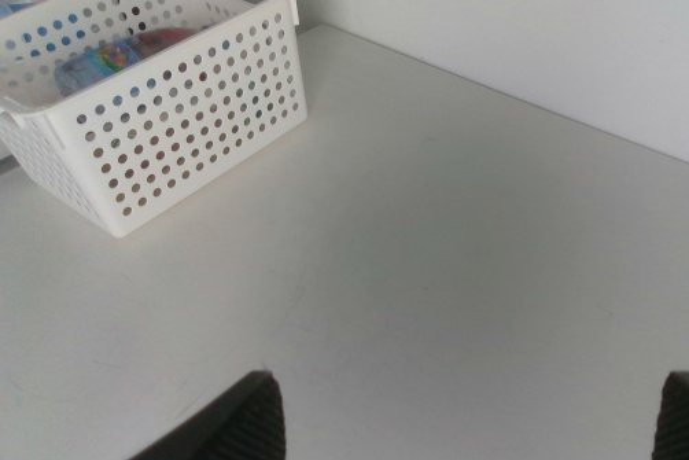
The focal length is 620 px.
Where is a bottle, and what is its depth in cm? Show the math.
Location: (87, 69)
Edge pixels: (56, 84), (174, 27)
Size in pixels = sqrt((174 - 56)^2 + (84 - 27)^2) = 131 px
Actual size ≈ 12.4 cm
Depth = focal length * actual size / size in pixels = 620 * 12.4 / 131 = 58.7 cm
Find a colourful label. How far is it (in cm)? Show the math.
Location: (114, 56)
Edge pixels: (95, 65), (132, 50)
Size in pixels = sqrt((132 - 95)^2 + (65 - 50)^2) = 40 px
Actual size ≈ 3.5 cm
Depth = focal length * actual size / size in pixels = 620 * 3.5 / 40 = 54.2 cm
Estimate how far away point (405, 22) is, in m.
0.739
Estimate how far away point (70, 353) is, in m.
0.462
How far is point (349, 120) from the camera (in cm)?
68.1
